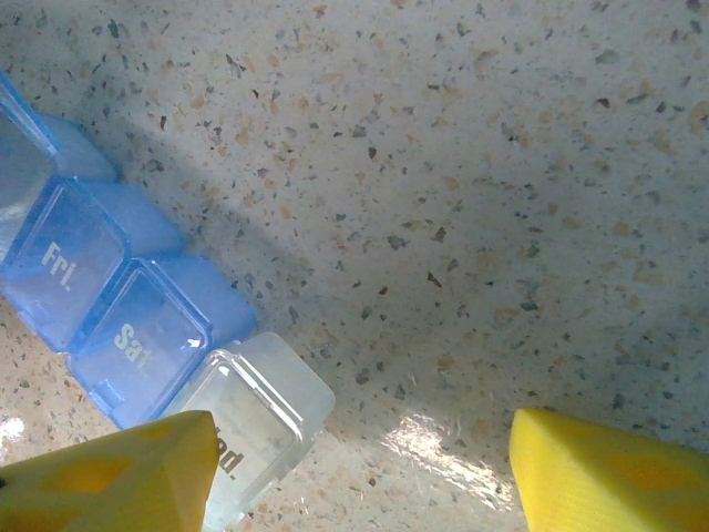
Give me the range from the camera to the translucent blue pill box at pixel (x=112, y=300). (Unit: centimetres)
10.1 cm
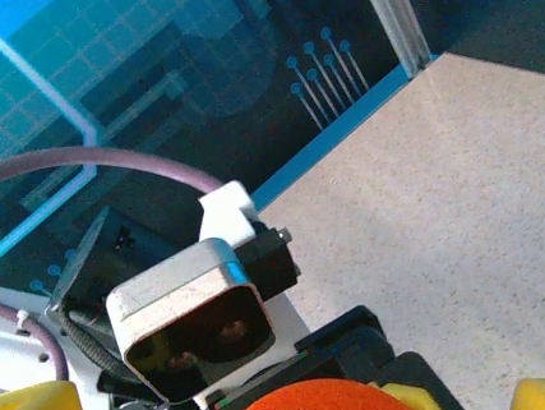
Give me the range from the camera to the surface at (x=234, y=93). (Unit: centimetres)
79.9 cm
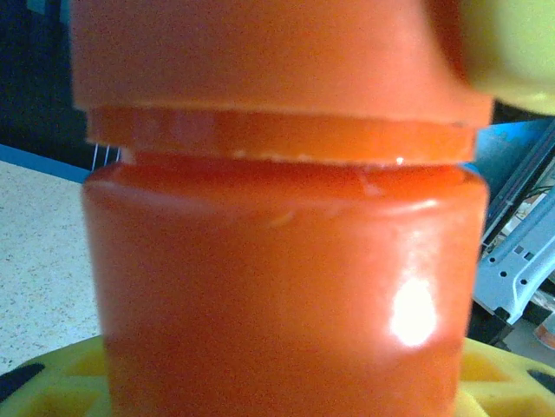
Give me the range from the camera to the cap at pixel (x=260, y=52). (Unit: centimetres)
3.9 cm
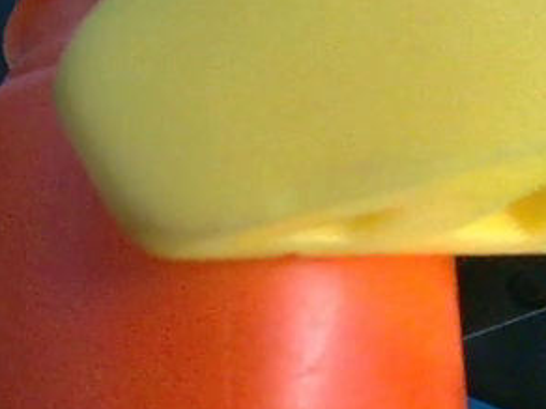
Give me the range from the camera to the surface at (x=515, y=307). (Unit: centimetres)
12.0 cm
